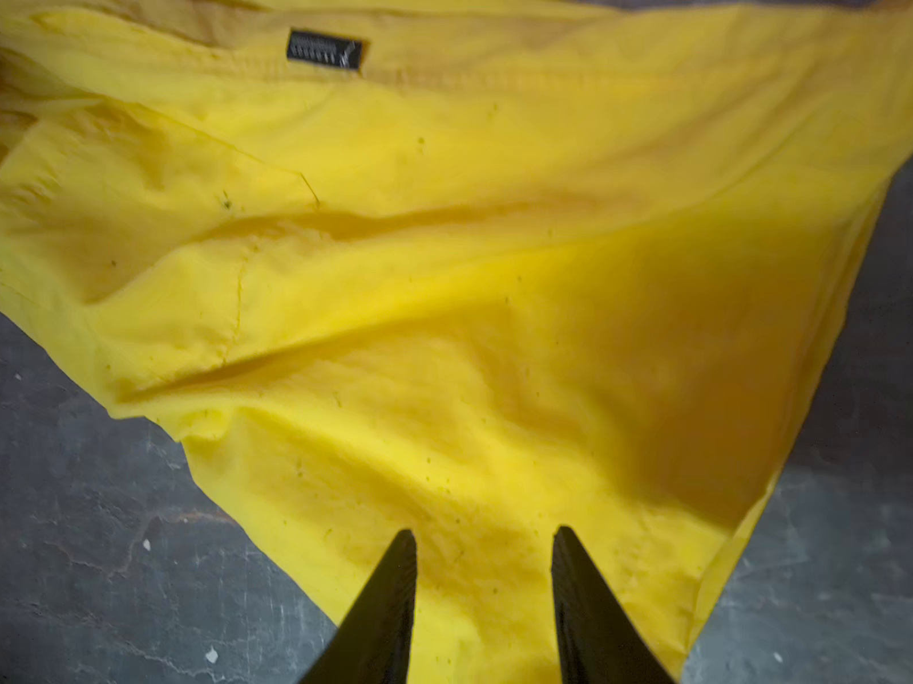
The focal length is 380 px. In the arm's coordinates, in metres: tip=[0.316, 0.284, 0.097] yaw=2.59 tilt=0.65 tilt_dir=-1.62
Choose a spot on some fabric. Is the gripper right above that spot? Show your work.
Fabric: at (464, 286)
Where the gripper would land: (529, 482)
Gap right in the image ≈ -0.026 m
Gap up in the image ≈ 0.075 m
Image right, in the arm's axes = (cos(yaw), sin(yaw)) = (cos(2.59), sin(2.59)) = (-0.852, 0.524)
Image up, in the arm's axes = (-sin(yaw), cos(yaw)) = (-0.524, -0.852)
Move = gap right × image right + gap up × image up = -0.026 × (-0.852, 0.524) + 0.075 × (-0.524, -0.852) = (-0.017, -0.078) m
New position = tip + move = (0.316, 0.284) + (-0.017, -0.078) = (0.299, 0.206) m
Length of the move = √((-0.017)² + (-0.078)²) = 0.080 m
Lined up (within 0.02 m)? 0.080 ≥ 0.02, so no
